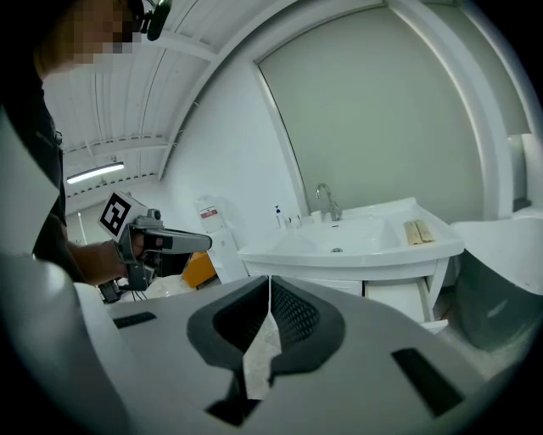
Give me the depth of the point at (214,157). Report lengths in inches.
Somewhere near 57.5 in.
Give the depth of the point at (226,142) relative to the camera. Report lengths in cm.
Its depth is about 126.9 cm.
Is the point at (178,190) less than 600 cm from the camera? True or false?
True
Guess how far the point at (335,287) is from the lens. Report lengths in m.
The camera is 0.475 m from the point at (335,287).
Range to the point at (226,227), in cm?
It's roughly 164.5 cm from the lens.
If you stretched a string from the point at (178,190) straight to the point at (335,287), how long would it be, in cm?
Straight line: 328.4 cm.
